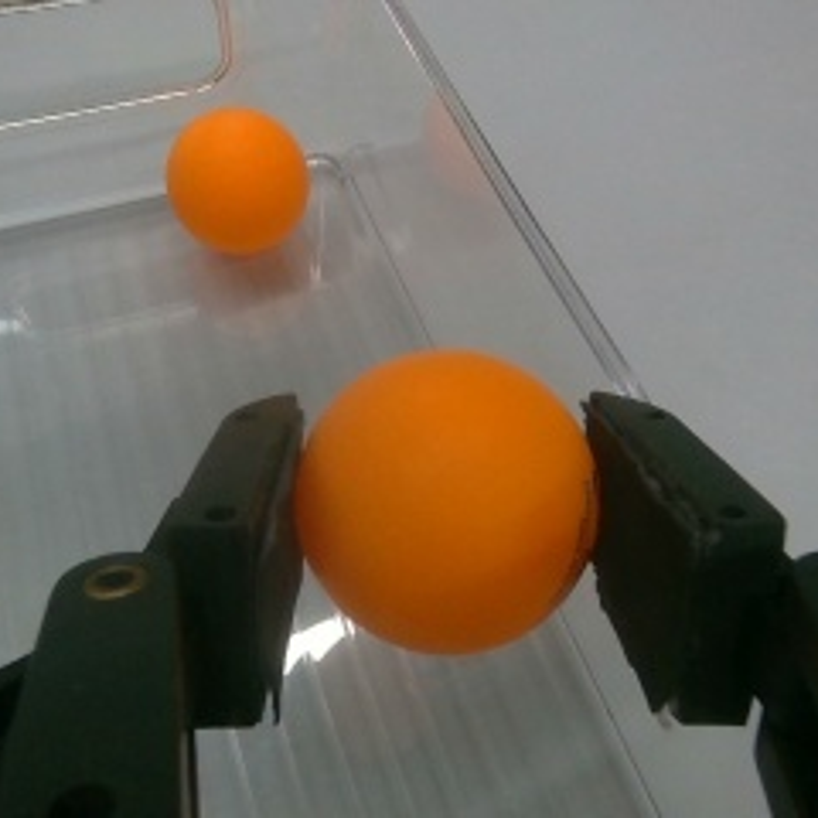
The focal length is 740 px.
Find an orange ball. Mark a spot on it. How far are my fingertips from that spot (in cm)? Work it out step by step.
Where the fingertips would meet: pixel (434, 458), depth ≈ 11.4 cm
Orange ball: pixel (236, 178), depth ≈ 19.5 cm
Forward = object depth - fingertip depth = 19.5 - 11.4 = 8.1 cm
Right of the fingertips ≈ -4.5 cm
Down from the fingertips ≈ -6.8 cm
Total distance = sqrt(forward^2 + right^2 + down^2) = sqrt(8.1^2 + (-4.5)^2 + (-6.8)^2) = 11.5 cm
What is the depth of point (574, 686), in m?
0.174
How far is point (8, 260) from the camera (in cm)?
22.3
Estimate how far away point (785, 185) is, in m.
0.260
